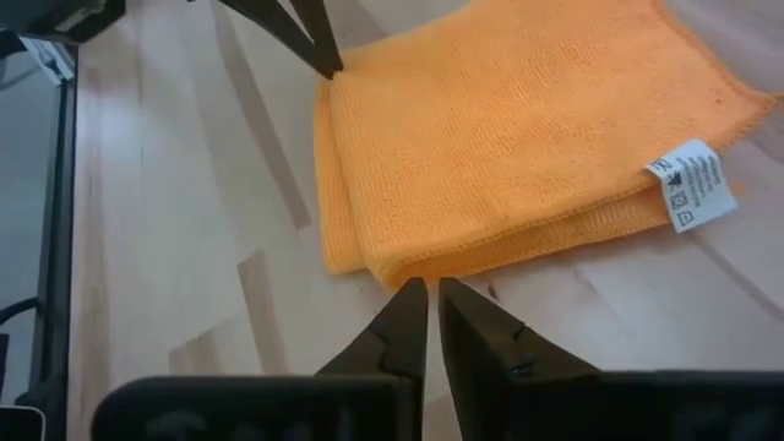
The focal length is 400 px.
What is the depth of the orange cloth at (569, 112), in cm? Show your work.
Physical span ≈ 17.5 cm
Edge pixels: (318, 175), (729, 73)
Apparent span = √((729 − 318)² + (175 − 73)²) = 423 px
Depth = focal length × physical span ÷ apparent span = 400 × 17.5 ÷ 423 = 16.5 cm
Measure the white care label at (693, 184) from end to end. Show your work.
Physical span ≈ 2.9 cm
Edge pixels: (676, 148), (709, 219)
Apparent span = √((709 − 676)² + (219 − 148)²) = 78 px
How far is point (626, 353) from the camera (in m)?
0.134
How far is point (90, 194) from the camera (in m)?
0.255
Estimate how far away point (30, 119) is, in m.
0.323
